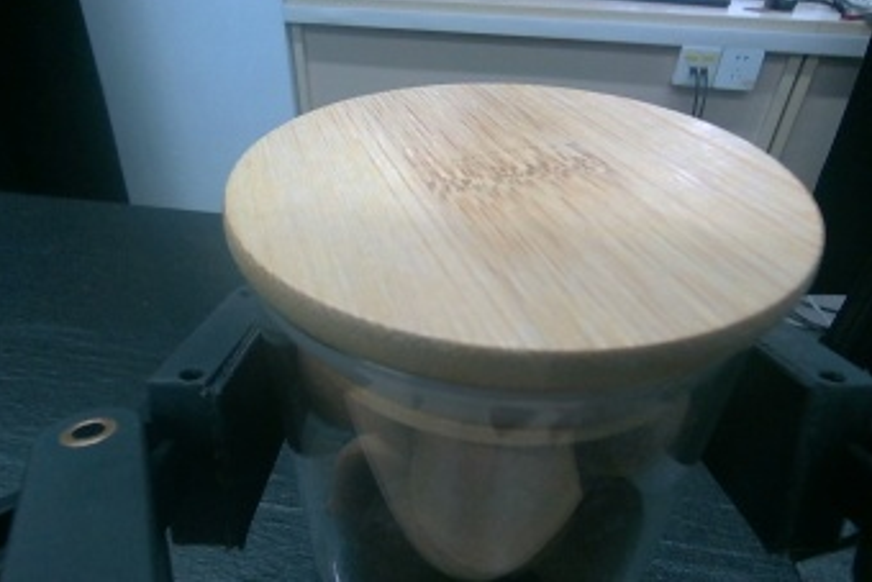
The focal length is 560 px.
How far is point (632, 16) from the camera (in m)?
1.260
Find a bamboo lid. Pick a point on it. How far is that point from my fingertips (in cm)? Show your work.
Where the fingertips would meet: at (474, 306), depth ≈ 11.2 cm
Bamboo lid: at (503, 234), depth ≈ 6.5 cm
Forward = object depth - fingertip depth = 6.5 - 11.2 = -4.7 cm
Right of the fingertips ≈ 0.0 cm
Down from the fingertips ≈ -1.1 cm
Total distance = sqrt(forward^2 + right^2 + down^2) = sqrt((-4.7)^2 + 0.0^2 + (-1.1)^2) = 4.8 cm
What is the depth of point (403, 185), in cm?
7.3
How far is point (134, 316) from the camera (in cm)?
23.7
